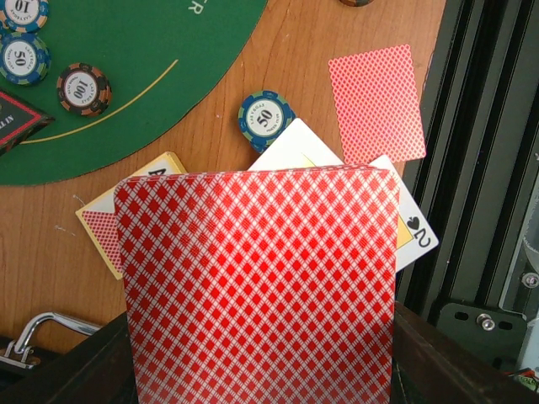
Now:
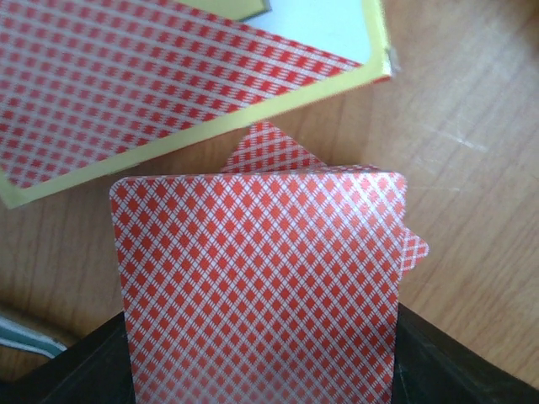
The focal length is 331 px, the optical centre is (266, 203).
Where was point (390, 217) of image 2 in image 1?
moved
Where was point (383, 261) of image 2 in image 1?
moved
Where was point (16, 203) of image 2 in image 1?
[118, 278]
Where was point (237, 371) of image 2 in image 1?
on the gripper
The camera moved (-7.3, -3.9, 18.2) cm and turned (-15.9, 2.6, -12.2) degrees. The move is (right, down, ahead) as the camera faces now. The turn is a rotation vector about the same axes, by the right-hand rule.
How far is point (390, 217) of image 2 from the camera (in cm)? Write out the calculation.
Same point in image 1: it moved, so can't triangulate
Estimated depth ≈ 6.9 cm
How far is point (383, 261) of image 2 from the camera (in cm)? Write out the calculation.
Same point in image 1: it moved, so can't triangulate
Estimated depth ≈ 7.1 cm
